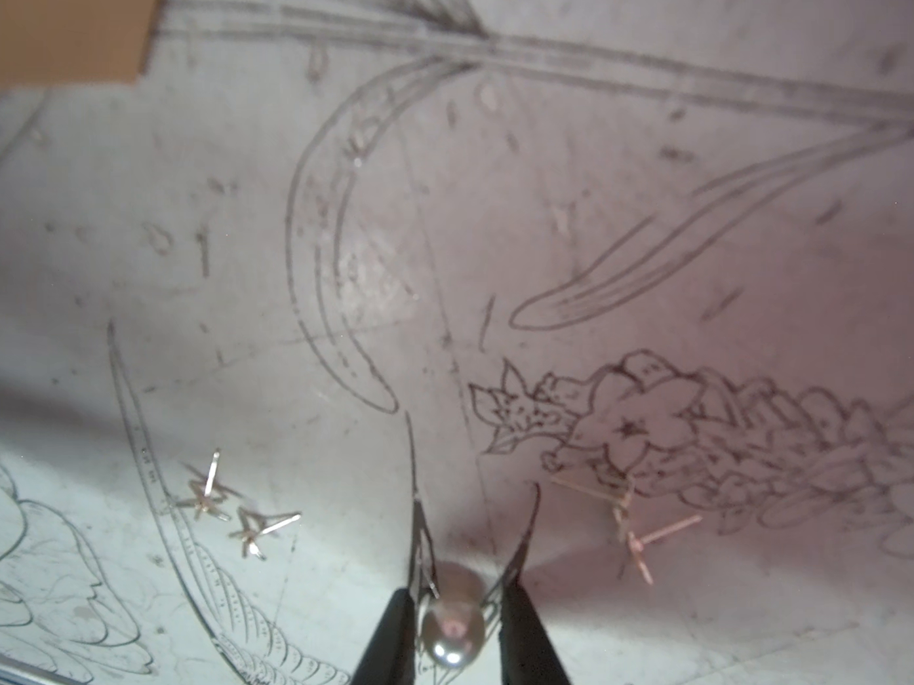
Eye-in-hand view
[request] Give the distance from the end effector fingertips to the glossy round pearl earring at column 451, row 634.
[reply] 0.4 cm.
